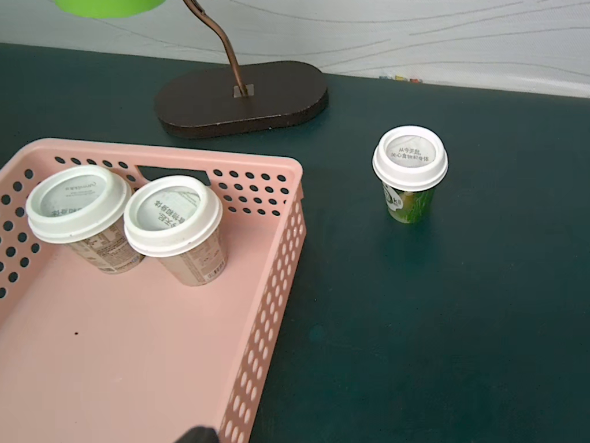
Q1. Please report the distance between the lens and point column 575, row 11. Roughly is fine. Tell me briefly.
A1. I'd say 43 cm.

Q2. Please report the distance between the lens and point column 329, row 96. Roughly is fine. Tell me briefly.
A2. I'd say 57 cm.

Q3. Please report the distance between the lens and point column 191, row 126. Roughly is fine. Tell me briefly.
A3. I'd say 53 cm.

